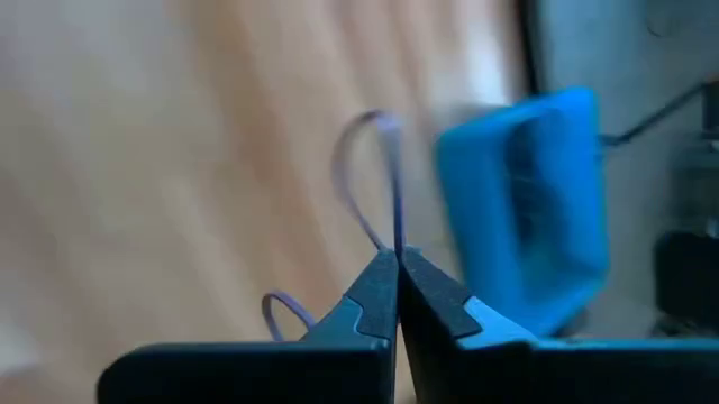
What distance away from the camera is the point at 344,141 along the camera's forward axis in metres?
0.253

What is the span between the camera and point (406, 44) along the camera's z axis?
0.888 ft

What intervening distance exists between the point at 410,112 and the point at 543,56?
0.154 m

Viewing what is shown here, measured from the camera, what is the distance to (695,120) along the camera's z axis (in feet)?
8.876

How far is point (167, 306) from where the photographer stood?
0.207 m

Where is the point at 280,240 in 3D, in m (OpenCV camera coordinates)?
(-0.056, 0.025, 0.238)

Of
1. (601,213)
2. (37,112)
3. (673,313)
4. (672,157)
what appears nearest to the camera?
(37,112)

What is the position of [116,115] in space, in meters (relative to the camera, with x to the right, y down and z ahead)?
(-0.127, -0.045, 0.183)

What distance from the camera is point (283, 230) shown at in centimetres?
23.8

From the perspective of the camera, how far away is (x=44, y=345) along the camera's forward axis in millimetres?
179

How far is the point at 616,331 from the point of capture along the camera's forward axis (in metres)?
2.509

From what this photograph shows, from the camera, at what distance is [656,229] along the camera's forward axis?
2.651 metres

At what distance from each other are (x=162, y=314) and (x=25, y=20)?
155mm

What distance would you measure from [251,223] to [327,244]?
0.056 meters

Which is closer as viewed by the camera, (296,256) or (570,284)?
(296,256)

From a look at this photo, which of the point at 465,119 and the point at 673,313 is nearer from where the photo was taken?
the point at 465,119

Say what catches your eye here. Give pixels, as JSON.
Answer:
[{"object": "thin dark rubber band", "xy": [376, 181]}]

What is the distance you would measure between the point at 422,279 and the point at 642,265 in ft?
10.608
